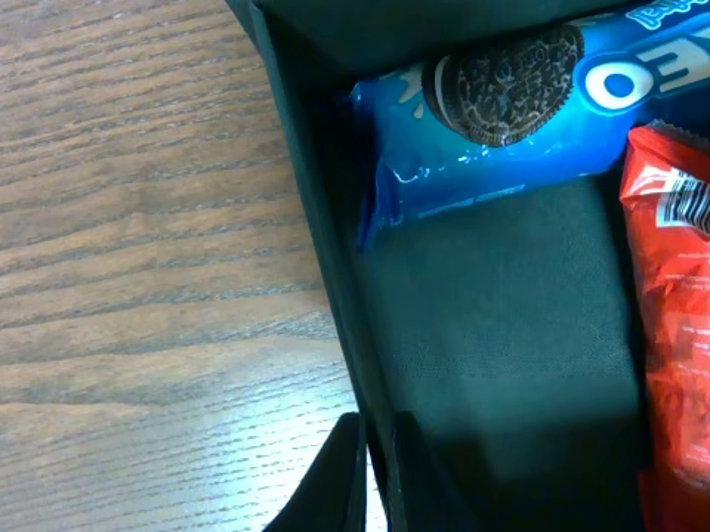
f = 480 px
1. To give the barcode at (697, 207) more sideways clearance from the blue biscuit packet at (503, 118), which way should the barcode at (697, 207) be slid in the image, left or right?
Right.
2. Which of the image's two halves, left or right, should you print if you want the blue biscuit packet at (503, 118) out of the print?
Left.
